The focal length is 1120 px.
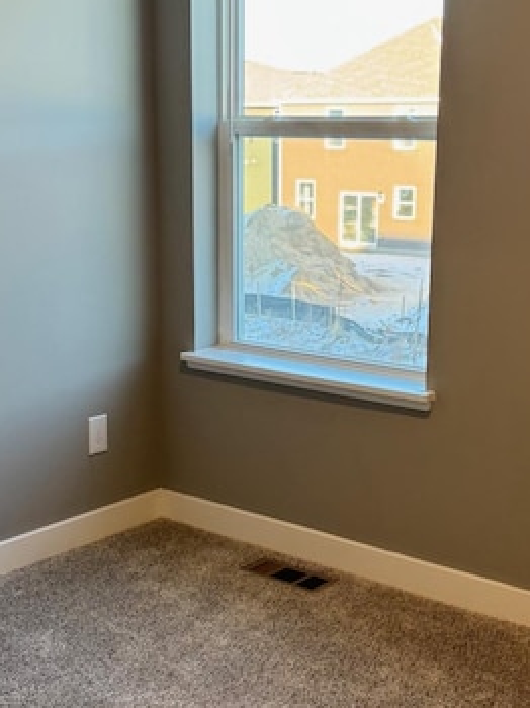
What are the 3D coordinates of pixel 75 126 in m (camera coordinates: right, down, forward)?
(-0.56, -0.67, 3.33)

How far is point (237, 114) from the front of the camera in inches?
138

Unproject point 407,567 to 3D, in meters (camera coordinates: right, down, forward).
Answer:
(0.41, 0.61, 3.19)

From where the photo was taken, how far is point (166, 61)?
3.51 metres

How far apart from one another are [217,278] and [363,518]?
919 millimetres

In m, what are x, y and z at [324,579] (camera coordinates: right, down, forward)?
(0.17, 0.66, 3.26)

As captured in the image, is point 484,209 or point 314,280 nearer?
point 484,209

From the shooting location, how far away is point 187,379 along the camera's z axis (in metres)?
3.64

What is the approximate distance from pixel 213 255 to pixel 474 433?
1.07 m

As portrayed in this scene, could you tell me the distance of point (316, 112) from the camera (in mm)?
3318

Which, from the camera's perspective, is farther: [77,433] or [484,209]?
[77,433]

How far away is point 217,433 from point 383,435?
0.63 metres

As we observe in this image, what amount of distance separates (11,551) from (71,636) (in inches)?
19.9

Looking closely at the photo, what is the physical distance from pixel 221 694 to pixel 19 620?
0.68 m

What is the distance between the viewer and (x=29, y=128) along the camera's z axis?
10.5ft

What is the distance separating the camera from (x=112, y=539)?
3.56 meters

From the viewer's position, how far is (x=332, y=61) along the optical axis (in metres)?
3.26

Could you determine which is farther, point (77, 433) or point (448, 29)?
point (77, 433)

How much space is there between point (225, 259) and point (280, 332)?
30cm

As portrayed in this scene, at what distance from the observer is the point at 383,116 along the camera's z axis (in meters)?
3.15

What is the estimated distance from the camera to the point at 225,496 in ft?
11.8
